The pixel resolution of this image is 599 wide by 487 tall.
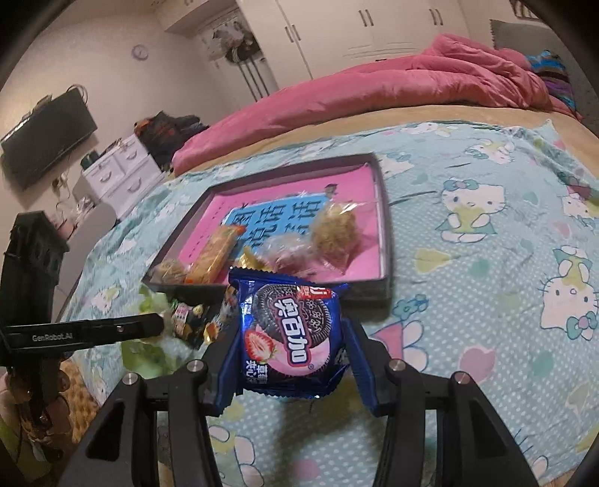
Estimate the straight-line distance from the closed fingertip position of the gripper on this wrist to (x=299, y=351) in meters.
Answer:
0.031

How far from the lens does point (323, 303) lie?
0.115 metres

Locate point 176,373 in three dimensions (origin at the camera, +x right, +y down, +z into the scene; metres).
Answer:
(-0.043, 0.040, 0.067)

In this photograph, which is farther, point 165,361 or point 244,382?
point 165,361

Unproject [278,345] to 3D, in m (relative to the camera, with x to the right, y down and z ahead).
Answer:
(-0.008, 0.038, 0.098)

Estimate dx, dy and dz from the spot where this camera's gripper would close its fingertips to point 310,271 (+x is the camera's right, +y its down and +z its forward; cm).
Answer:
(1.0, -2.8, 7.0)

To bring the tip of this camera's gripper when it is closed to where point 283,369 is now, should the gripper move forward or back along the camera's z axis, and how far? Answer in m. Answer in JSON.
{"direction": "back", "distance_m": 0.035}

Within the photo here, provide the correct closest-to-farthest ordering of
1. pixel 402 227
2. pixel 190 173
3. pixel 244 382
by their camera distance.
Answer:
pixel 244 382
pixel 402 227
pixel 190 173

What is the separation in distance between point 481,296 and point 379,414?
5.63 inches

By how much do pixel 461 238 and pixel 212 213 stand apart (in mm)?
371

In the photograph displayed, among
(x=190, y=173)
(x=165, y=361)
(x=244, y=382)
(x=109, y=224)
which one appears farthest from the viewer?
(x=109, y=224)

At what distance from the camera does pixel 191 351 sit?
0.207 m

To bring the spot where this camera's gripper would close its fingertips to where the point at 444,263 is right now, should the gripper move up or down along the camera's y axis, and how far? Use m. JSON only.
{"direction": "up", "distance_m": 0.035}

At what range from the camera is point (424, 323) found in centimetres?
14.9

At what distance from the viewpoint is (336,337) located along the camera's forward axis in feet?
0.346

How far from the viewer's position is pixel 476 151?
0.840 ft

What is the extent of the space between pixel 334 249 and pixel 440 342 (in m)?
0.120

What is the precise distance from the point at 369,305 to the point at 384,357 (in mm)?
103

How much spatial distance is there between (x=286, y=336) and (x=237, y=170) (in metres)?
0.483

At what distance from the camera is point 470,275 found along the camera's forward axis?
0.507 ft

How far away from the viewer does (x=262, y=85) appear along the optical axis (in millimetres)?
2523

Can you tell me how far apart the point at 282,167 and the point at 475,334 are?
0.344 metres

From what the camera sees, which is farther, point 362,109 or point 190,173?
point 190,173

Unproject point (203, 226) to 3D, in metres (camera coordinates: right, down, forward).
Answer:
(-0.156, -0.059, 0.358)

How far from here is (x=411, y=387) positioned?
62mm

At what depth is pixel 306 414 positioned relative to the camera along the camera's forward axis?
137 millimetres

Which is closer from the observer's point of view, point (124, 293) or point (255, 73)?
point (124, 293)
